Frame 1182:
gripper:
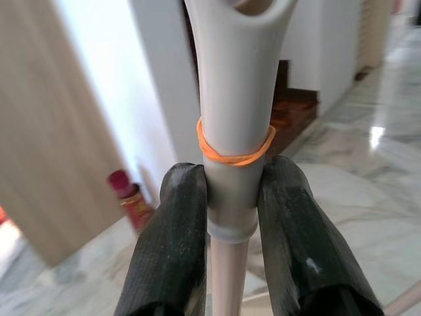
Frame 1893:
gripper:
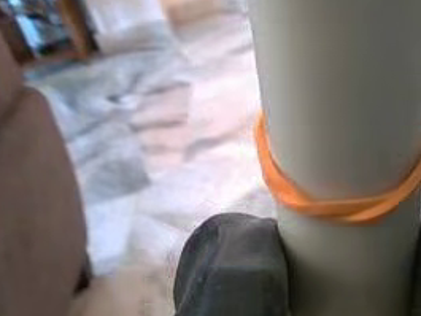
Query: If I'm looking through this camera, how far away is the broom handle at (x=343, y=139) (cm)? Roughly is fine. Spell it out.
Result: seven centimetres
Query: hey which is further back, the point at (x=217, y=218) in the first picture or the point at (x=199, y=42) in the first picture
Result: the point at (x=217, y=218) in the first picture
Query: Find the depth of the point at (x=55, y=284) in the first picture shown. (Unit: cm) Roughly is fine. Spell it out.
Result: one hundred one centimetres
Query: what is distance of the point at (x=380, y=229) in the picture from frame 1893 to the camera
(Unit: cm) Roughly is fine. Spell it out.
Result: eight centimetres
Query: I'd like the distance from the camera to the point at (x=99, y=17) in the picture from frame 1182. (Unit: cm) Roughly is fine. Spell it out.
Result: seventy-six centimetres
